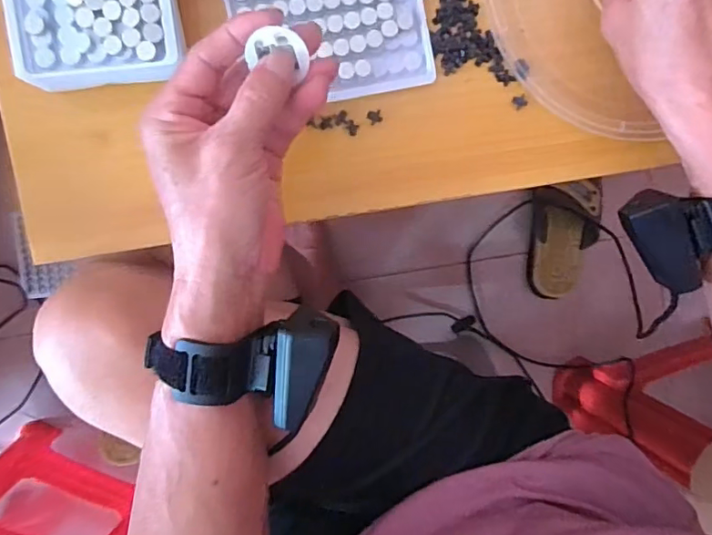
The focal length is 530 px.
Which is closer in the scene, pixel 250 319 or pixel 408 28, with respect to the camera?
pixel 250 319

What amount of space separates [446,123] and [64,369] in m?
0.292

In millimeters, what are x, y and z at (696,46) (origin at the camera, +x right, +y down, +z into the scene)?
(192, -124, 301)

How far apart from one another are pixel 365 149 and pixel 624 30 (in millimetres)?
175

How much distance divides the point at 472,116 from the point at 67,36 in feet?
0.854

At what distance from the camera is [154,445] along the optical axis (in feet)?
0.965

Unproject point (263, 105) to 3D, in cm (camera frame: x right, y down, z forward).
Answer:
(-4.6, -8.0, 26.8)

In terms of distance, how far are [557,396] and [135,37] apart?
0.782m

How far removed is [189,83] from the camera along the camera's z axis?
0.273m

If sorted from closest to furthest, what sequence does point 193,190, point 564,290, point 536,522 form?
point 193,190 → point 536,522 → point 564,290

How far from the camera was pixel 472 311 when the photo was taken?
33.83 inches

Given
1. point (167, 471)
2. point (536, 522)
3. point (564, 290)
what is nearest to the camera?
point (167, 471)

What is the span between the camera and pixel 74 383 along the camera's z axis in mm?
311

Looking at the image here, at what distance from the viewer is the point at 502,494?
1.206ft

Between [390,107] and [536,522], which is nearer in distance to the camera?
[536,522]

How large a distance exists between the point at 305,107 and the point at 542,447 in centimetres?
30.6

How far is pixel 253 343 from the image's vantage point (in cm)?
29.2

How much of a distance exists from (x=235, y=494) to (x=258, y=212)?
0.526ft

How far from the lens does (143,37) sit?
0.322 m

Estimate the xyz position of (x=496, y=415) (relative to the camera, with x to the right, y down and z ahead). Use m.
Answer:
(0.110, 0.116, 0.408)

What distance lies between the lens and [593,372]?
82.6 centimetres

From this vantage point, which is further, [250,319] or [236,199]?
[250,319]

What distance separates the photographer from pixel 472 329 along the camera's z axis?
2.779ft
